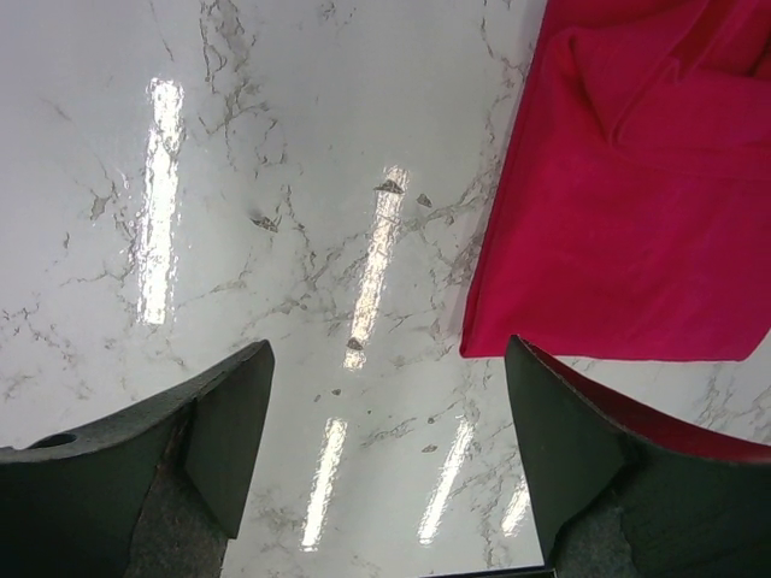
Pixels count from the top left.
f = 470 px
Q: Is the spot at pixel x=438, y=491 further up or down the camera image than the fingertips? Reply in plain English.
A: The spot at pixel x=438, y=491 is further down in the camera image.
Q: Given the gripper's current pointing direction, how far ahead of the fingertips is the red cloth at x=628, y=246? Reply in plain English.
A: Moving straight along its axis, the tool tip reaches the level of the red cloth at x=628, y=246 after 11.8 cm.
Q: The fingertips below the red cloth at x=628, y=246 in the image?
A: Yes.
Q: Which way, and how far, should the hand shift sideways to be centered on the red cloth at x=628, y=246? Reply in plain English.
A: I need to move sideways to line up with the red cloth at x=628, y=246, and the move is 14.3 cm to the right.
